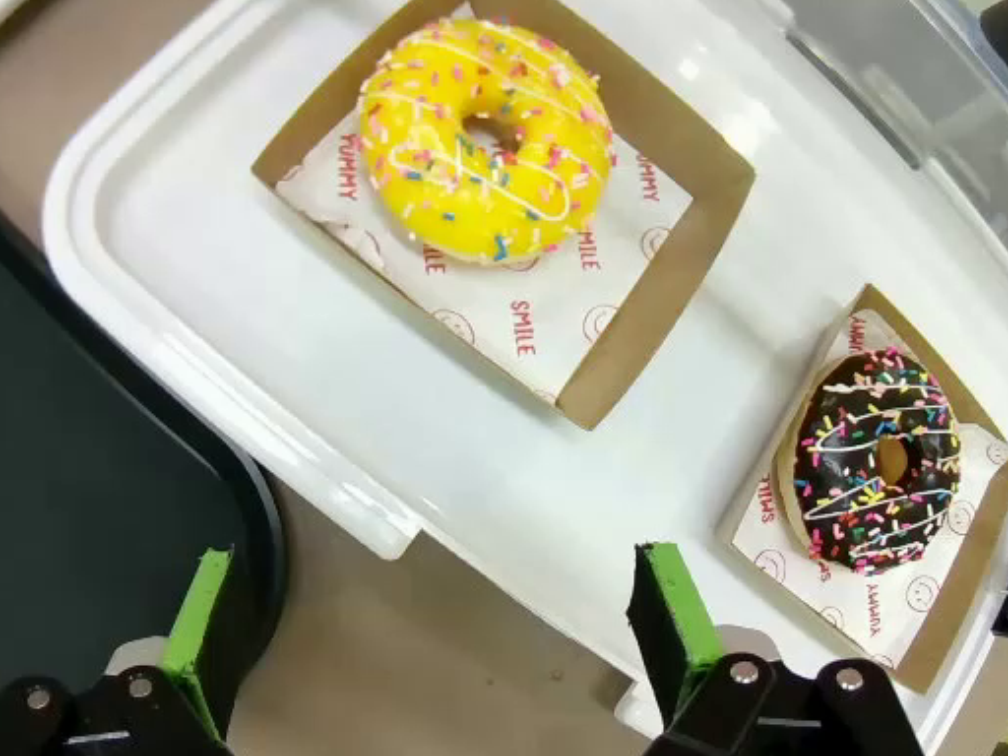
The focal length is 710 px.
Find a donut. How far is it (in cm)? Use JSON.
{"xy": [479, 203], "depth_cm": 23.1}
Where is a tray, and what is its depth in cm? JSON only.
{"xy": [160, 219], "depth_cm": 23.8}
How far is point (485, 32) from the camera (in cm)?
24.1
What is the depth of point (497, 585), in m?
0.251
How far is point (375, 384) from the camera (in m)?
0.248
